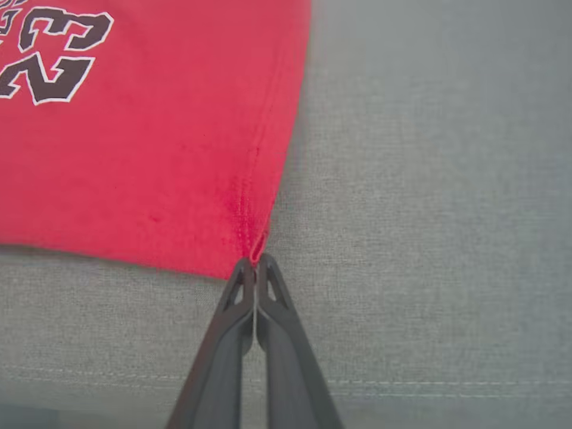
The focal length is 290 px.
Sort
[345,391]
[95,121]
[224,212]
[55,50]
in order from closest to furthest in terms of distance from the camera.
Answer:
[345,391]
[224,212]
[95,121]
[55,50]

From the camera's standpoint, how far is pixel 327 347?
0.132m

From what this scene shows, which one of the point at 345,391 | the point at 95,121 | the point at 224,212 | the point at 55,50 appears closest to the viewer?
the point at 345,391

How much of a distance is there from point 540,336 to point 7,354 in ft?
0.849

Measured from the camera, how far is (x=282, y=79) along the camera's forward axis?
0.183m

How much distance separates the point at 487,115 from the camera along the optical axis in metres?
0.178

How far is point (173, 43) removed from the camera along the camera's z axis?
19.7 cm

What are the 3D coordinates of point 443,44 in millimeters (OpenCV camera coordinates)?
(97, -105, 201)

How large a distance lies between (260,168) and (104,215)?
88mm

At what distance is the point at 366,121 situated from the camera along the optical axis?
0.578ft

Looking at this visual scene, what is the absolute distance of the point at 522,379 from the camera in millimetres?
128

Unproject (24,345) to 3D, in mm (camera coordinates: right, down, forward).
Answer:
(-137, 69, 133)

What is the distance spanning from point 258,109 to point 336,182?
62mm

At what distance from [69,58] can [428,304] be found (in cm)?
26.6

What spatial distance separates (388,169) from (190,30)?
0.160m

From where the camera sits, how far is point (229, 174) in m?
0.158

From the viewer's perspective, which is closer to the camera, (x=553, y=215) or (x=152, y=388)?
(x=152, y=388)

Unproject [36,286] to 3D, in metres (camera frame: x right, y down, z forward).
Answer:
(-0.136, 0.039, 0.143)

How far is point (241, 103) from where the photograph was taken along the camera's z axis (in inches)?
6.94

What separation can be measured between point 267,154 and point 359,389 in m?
0.122

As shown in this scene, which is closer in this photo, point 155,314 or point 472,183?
point 155,314

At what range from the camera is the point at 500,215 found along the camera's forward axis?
0.506 feet
